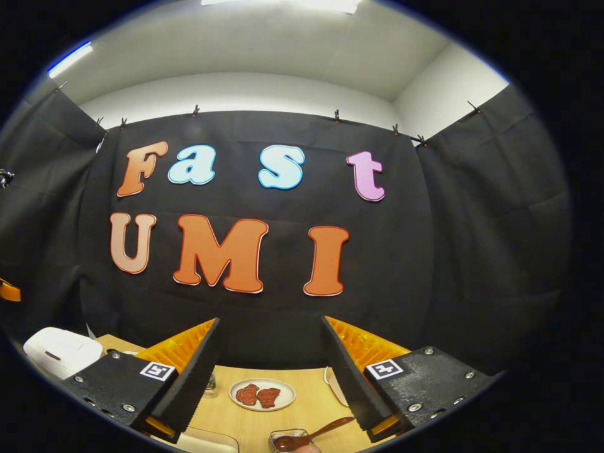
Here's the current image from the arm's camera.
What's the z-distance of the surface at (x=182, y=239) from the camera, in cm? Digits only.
70.3
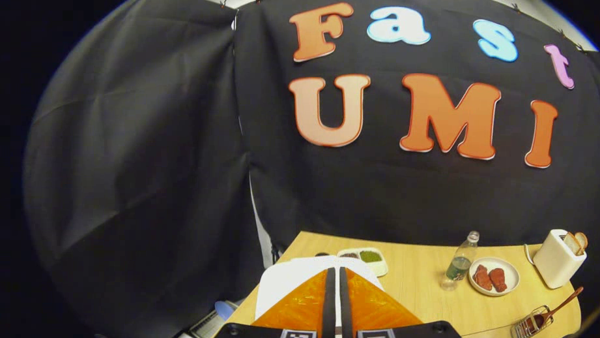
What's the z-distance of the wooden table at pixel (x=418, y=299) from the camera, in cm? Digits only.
37.6
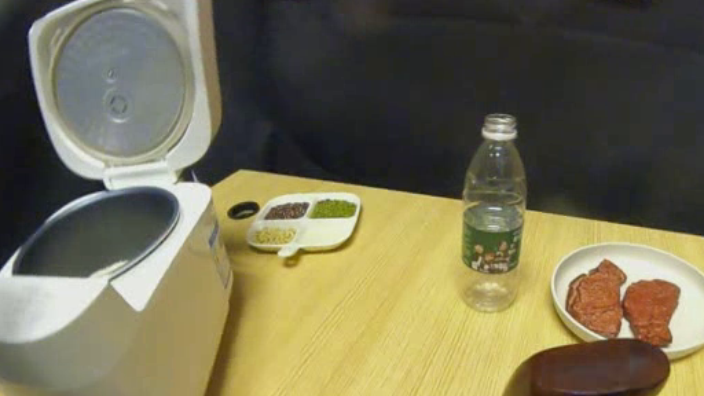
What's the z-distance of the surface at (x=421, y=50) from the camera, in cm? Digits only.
68.7
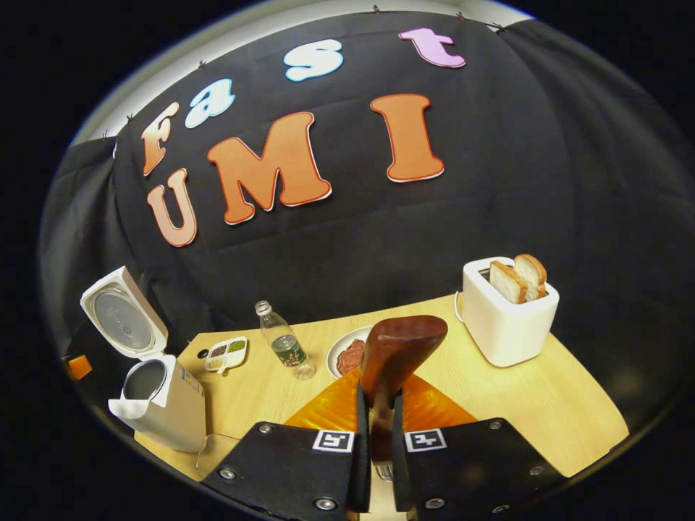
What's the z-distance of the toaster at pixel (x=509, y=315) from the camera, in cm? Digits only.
27.2
